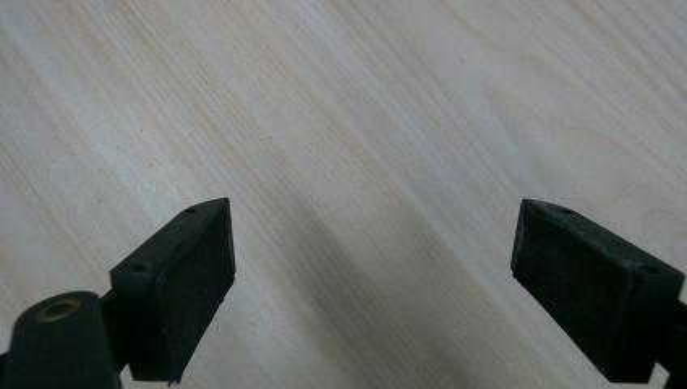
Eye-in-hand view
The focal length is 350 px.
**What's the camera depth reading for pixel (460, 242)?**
Maybe 5.2 inches.

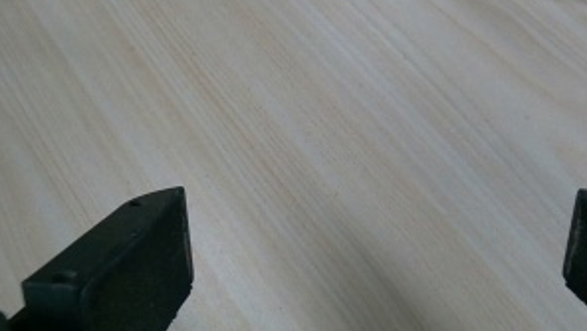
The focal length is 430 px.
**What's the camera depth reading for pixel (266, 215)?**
Maybe 6.6 inches.

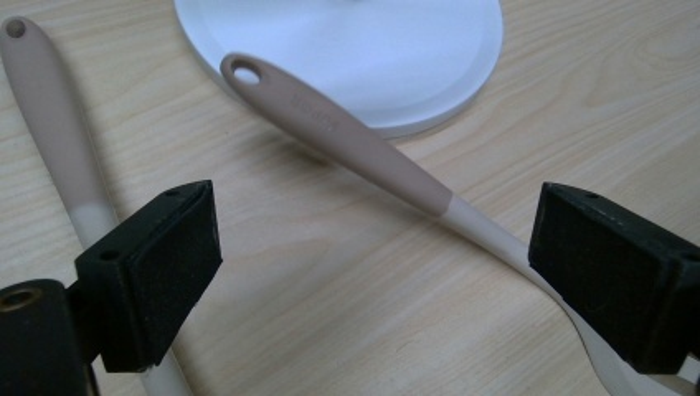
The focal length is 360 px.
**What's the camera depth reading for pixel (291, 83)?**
Maybe 6.1 inches.

